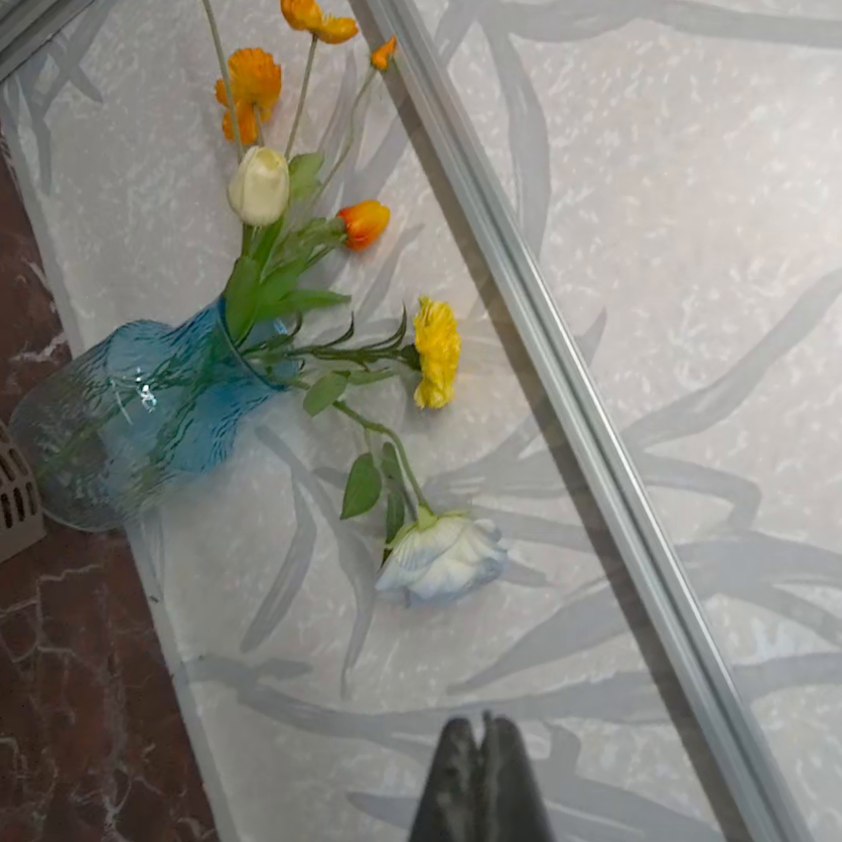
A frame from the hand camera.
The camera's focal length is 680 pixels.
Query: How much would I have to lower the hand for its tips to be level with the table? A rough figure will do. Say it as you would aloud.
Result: Forty-one centimetres.
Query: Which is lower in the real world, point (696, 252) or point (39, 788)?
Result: Point (39, 788).
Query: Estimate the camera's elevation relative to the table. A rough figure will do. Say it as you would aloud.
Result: Forty-five centimetres.
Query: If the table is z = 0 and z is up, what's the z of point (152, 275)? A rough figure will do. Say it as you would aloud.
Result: Eight centimetres.
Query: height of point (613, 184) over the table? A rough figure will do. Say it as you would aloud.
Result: Forty-seven centimetres.
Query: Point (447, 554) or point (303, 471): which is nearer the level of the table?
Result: Point (303, 471).
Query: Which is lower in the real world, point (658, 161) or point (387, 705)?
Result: Point (387, 705).
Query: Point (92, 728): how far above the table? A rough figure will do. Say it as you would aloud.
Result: Zero centimetres.
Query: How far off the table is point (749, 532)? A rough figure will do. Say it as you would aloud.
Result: Forty-four centimetres.
